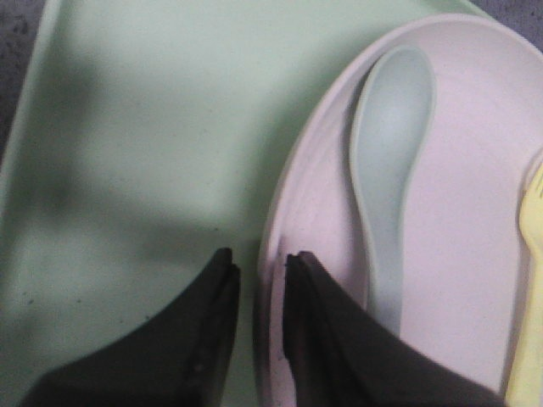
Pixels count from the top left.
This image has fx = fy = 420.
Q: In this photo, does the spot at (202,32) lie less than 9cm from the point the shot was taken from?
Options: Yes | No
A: No
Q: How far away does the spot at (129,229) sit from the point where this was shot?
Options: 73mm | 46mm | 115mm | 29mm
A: 115mm
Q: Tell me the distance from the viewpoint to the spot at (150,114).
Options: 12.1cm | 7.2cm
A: 12.1cm
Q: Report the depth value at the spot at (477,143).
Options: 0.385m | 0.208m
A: 0.208m
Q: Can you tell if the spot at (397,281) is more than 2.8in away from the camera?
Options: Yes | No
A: Yes
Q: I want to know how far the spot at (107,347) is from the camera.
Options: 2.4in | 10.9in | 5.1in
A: 2.4in
